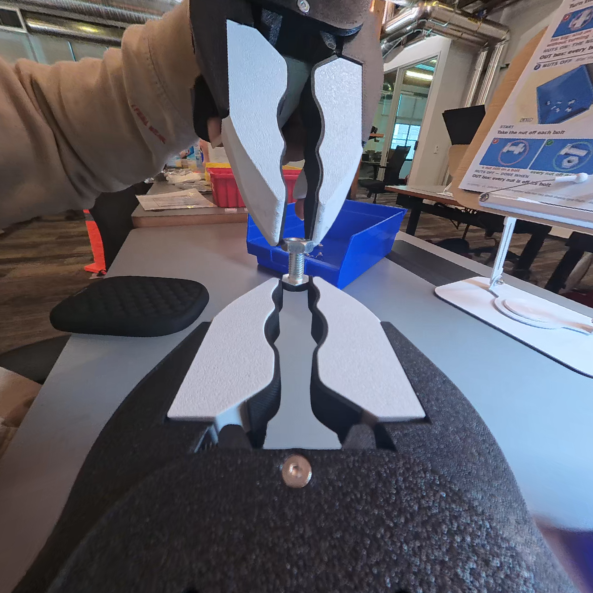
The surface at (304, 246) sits 0.116 m from the camera.
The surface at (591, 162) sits 0.280 m from the camera.
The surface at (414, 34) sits 4.303 m from the camera.
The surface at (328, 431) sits 0.212 m from the camera.
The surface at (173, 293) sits 0.356 m from the camera.
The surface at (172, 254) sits 0.532 m from the camera.
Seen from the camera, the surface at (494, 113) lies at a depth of 0.365 m.
